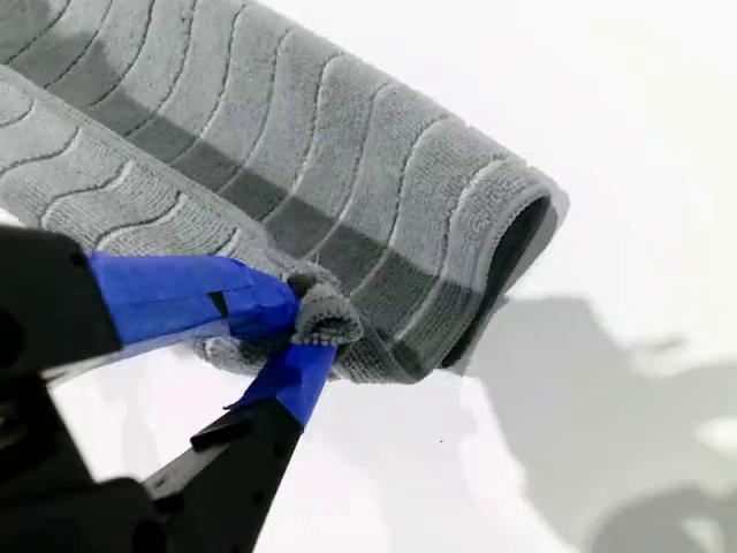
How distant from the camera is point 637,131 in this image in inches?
6.22

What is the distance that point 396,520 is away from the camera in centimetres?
24.2

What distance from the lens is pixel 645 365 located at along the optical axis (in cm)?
17.0

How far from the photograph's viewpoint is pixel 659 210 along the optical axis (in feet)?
0.522

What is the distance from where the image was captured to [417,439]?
226 millimetres

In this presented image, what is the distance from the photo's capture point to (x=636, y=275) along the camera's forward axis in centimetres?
16.6

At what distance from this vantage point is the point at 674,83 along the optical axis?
5.93 inches

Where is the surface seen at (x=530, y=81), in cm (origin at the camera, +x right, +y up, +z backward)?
(5.2, 6.4, -17.2)

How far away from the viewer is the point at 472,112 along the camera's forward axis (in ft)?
0.597

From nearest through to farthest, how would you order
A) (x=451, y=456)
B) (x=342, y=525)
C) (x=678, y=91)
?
(x=678, y=91)
(x=451, y=456)
(x=342, y=525)

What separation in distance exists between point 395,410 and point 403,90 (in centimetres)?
13.2

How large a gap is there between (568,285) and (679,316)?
1.34 inches

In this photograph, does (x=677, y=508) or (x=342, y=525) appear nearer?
(x=677, y=508)

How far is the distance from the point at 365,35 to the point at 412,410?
5.99 inches

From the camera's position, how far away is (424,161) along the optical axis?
0.181 metres

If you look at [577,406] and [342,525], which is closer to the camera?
[577,406]

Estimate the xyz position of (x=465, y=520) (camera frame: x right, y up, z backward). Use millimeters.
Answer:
(39, -103, -221)

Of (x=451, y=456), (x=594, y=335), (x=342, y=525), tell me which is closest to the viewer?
(x=594, y=335)

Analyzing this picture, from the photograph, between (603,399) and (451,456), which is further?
(451,456)

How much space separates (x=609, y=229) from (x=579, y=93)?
44mm

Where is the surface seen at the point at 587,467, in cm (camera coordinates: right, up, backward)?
(7.7, -6.8, -18.7)

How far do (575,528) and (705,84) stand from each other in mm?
156

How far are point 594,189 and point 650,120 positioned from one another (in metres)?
0.025
